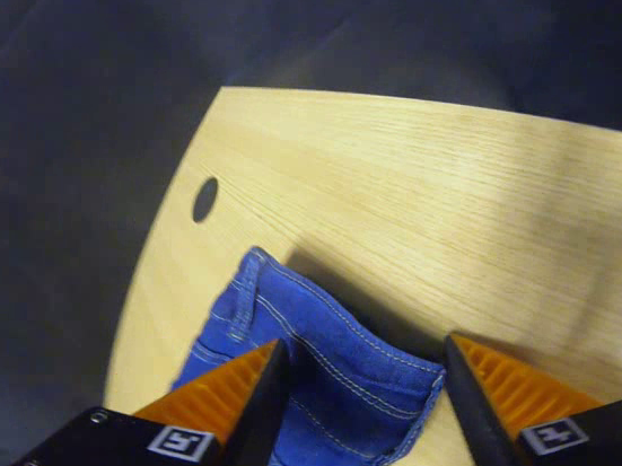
The depth of the waist @ (341, 377) is 5 inches.
The camera's distance to the spot at (469, 209) comes out to 6 inches.
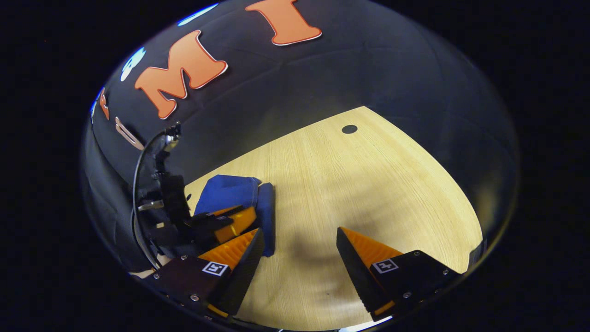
The depth of the jeans @ (230, 193) is 14 inches.
The camera's distance to the spot at (192, 120) comes out to 16 inches.
